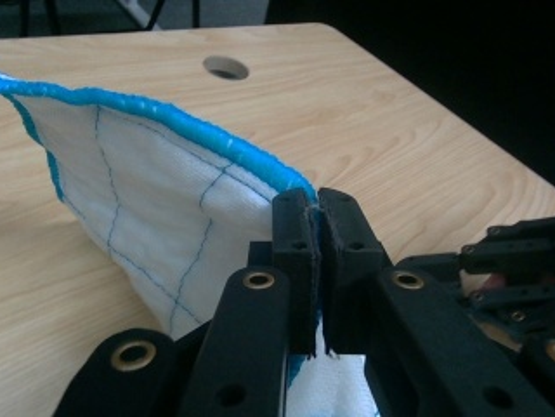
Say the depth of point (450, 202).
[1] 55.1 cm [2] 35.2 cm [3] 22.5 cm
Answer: 2
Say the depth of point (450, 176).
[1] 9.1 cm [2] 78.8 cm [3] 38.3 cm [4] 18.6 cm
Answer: 3
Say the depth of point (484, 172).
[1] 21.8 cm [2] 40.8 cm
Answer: 2
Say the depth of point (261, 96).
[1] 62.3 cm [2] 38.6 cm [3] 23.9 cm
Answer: 2
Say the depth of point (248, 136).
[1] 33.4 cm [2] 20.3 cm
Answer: 1
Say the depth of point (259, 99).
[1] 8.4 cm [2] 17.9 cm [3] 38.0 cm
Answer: 3
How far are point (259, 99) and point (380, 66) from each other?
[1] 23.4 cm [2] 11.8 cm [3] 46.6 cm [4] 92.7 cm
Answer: 1
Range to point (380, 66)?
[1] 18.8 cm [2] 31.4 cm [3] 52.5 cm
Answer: 3
